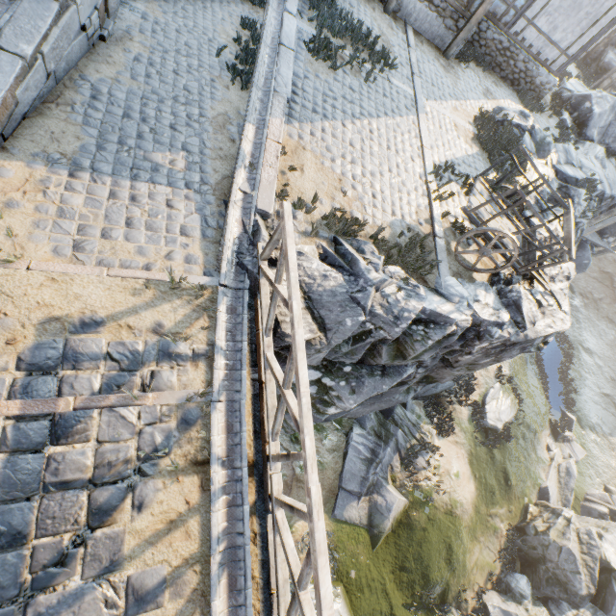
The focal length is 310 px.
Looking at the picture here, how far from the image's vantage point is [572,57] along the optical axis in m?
12.1

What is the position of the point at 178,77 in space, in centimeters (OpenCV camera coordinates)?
(-275, -489, 654)

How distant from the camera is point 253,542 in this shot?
3393 mm

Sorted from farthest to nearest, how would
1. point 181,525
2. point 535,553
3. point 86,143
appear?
point 535,553, point 86,143, point 181,525

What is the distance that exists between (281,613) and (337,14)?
12669 millimetres

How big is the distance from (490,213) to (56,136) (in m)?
7.96

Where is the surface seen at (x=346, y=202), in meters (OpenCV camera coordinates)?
(0.78, -2.10, 6.13)

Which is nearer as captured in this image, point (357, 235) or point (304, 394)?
point (304, 394)

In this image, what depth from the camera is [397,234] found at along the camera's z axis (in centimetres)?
646

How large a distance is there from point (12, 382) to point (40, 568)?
1.66 meters

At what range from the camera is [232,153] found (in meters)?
5.96

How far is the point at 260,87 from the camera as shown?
6.19 meters

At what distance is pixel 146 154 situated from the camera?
504cm

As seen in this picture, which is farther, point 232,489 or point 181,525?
point 232,489

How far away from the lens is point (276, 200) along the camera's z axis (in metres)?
5.37

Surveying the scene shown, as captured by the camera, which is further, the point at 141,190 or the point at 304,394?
the point at 141,190

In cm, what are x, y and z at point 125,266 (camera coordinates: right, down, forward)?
(-232, -53, 391)

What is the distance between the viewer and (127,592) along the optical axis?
284cm

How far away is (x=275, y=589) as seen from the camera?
10.7 feet

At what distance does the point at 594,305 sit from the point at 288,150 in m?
35.4

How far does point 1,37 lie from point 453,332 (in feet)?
27.6

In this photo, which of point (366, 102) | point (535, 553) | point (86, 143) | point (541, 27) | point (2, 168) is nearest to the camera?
point (2, 168)

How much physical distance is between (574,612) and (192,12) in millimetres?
26756
